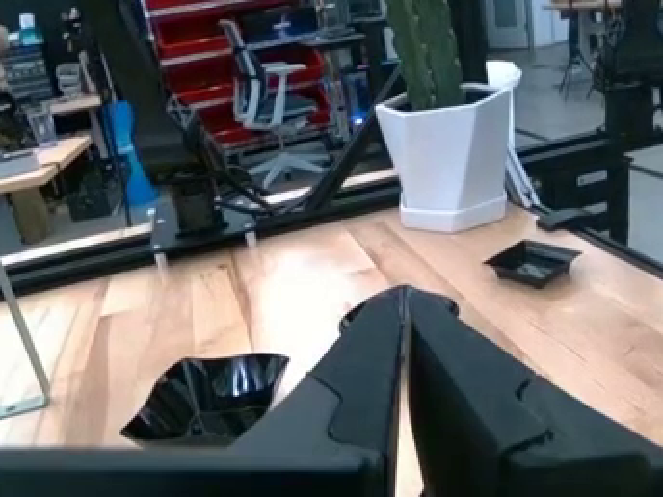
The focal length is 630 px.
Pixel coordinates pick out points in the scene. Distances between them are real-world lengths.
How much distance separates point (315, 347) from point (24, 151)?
2.094 meters

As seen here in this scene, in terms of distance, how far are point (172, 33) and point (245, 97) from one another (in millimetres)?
988

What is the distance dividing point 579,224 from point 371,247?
8.56 inches

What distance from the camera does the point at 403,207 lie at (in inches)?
28.04

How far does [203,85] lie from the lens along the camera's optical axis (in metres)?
4.344

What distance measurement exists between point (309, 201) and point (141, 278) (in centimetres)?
21.7

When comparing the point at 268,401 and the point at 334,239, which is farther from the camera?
the point at 334,239

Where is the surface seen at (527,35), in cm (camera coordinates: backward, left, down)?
(-437.2, -140.3, -153.0)

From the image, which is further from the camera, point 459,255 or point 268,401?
point 459,255

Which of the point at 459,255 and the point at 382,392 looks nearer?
the point at 382,392

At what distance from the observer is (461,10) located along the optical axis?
699mm

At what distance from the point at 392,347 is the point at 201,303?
55.0 centimetres

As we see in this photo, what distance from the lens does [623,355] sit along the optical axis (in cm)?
41.8

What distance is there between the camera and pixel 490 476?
66 mm

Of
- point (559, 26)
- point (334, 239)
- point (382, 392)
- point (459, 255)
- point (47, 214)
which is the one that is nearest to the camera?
point (382, 392)

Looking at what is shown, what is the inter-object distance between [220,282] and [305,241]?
119 mm

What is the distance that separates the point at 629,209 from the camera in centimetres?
85.0

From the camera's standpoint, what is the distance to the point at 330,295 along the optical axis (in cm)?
58.4

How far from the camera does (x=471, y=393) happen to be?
0.236 ft

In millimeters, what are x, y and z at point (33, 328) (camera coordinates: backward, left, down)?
(-632, 297, 79)

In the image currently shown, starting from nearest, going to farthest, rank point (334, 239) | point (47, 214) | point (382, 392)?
point (382, 392)
point (334, 239)
point (47, 214)

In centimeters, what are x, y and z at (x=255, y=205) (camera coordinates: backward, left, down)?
(-81.8, 9.9, -5.7)

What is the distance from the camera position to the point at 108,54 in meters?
0.620
